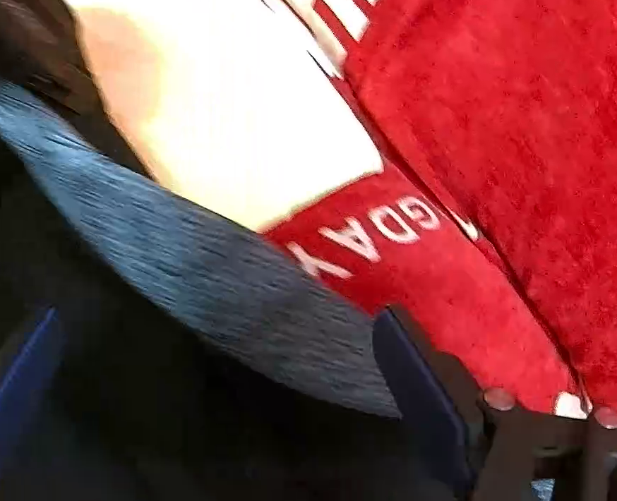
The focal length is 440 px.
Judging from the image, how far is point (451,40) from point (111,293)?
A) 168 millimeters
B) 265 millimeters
B
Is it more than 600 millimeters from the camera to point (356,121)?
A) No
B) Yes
A
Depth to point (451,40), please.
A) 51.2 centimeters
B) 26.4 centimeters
B
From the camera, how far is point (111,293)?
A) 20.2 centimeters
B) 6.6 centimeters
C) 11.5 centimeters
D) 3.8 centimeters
A
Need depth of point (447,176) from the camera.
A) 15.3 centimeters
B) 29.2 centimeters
B
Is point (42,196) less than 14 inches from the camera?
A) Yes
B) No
A
